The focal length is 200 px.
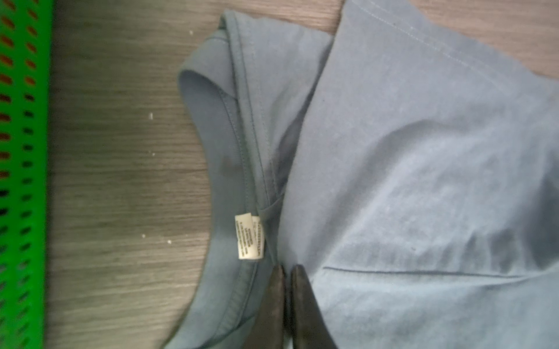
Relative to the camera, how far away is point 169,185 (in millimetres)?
121

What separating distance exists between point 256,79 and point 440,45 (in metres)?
0.13

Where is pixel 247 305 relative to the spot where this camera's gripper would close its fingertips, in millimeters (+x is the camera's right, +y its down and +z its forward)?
(-22, 27, 24)

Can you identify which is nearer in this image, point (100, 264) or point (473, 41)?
point (100, 264)

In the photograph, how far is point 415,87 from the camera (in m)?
0.13

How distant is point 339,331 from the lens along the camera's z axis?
0.12 meters

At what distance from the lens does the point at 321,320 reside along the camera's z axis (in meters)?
0.06

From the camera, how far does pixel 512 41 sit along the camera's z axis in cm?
15.8

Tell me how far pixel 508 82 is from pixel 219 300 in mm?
247

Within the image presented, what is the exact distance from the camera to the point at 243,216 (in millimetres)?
119

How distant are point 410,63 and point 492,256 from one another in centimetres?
13.7

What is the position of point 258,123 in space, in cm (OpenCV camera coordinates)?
(-1.5, -2.4, 11.0)

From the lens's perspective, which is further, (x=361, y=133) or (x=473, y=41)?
(x=473, y=41)

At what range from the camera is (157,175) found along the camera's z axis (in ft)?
0.39

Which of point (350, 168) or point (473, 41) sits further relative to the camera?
point (473, 41)

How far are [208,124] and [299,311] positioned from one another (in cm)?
10.3

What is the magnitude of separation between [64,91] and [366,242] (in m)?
0.20

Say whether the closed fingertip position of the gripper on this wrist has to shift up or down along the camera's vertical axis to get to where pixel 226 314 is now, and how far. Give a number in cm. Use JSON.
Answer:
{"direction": "down", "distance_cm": 3.5}

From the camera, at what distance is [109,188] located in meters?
0.12

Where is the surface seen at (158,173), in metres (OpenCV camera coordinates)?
(-0.078, 0.003, 0.120)

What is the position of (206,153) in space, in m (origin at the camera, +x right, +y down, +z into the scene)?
(-0.049, -0.009, 0.122)

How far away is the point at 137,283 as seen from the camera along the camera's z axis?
0.12 metres

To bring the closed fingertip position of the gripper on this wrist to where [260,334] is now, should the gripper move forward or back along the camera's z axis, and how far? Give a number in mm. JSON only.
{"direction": "back", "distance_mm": 36}

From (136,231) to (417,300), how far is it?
0.18 metres

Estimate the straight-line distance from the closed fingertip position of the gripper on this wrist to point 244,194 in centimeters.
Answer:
5.0
